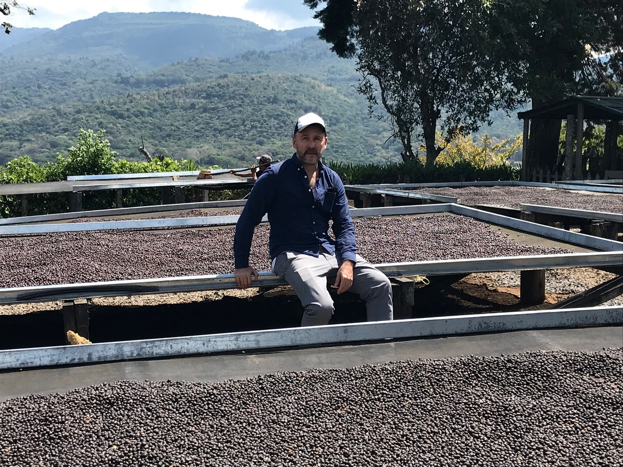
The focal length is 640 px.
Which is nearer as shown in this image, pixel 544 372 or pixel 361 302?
pixel 544 372

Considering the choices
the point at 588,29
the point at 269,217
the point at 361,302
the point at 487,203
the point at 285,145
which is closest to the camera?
the point at 269,217

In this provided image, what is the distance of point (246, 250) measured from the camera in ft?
11.5

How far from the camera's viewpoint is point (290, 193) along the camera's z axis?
3.61m

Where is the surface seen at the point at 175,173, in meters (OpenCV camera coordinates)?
(-2.65, -1.17, 12.49)

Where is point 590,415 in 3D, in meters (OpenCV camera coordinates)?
(1.07, 0.70, 2.45)

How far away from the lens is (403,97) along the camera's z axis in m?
19.2

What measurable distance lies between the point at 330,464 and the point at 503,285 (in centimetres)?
531

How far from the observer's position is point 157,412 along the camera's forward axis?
237 cm

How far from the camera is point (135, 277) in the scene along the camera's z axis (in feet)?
13.9

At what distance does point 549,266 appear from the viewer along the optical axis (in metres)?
4.24

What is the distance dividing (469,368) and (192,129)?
3121 inches

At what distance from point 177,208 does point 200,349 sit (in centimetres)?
578

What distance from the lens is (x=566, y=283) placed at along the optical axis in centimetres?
696

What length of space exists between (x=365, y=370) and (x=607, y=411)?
96cm

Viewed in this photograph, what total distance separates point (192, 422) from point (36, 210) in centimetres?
849

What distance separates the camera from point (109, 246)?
5.40 metres

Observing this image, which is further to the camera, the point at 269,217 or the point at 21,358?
the point at 269,217

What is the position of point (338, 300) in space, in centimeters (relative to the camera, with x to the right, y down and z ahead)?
(24, 60, 568)

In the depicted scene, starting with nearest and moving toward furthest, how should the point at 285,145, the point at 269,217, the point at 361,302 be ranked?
the point at 269,217
the point at 361,302
the point at 285,145

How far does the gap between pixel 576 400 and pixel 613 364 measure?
0.48m

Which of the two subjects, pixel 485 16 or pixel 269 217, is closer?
pixel 269 217

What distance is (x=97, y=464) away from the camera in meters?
2.05
